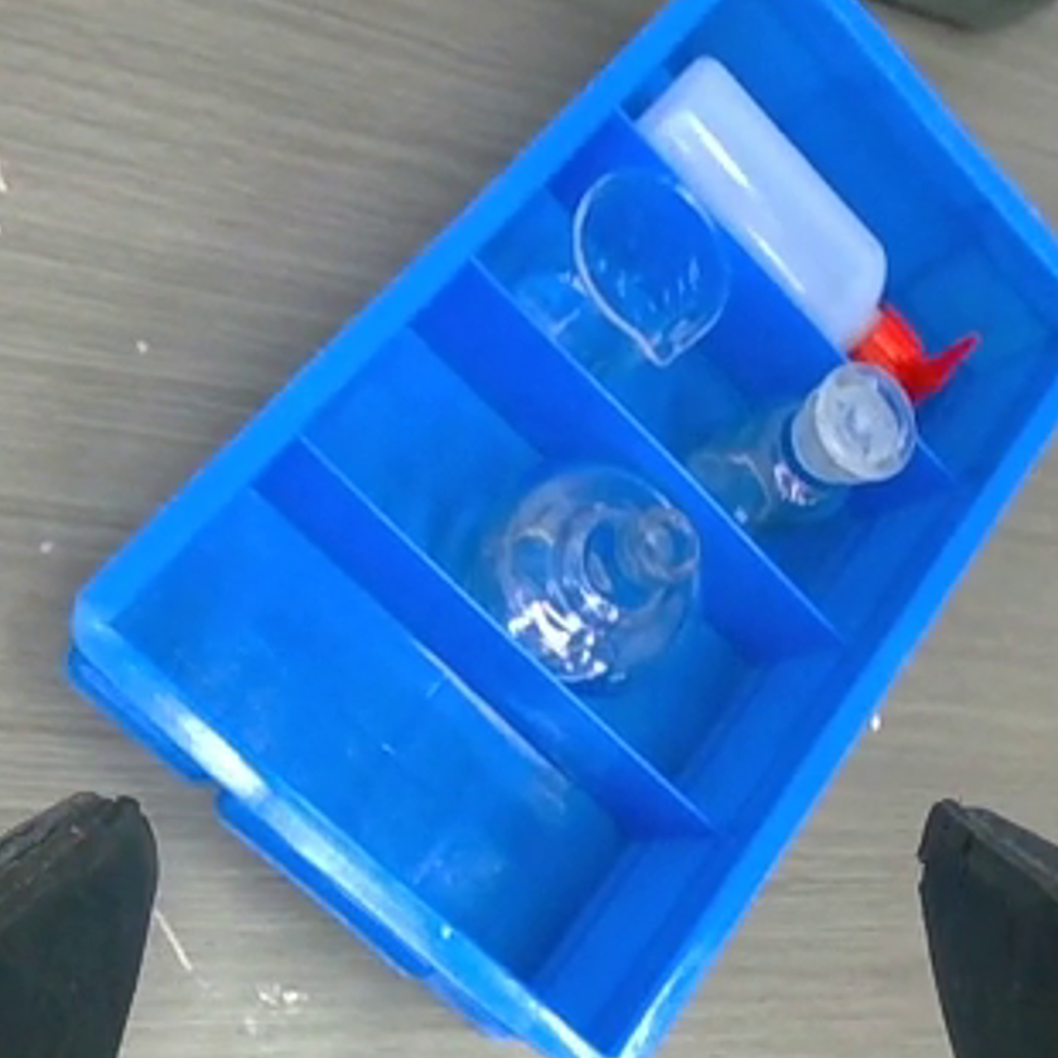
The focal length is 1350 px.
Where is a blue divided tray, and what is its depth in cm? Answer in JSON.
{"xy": [547, 851], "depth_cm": 46.2}
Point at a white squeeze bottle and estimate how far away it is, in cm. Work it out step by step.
Position in the image: (708, 127)
Edges: (671, 87), (935, 386)
Apparent size = sqrt((935 - 671)**2 + (386 - 87)**2) = 399 px
True size ~ 14.6 cm
Distance = focal length * true size / apparent size = 1350 * 14.6 / 399 = 49.4 cm
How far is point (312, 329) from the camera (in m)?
0.454
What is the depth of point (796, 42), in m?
0.475
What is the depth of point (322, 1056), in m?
0.424
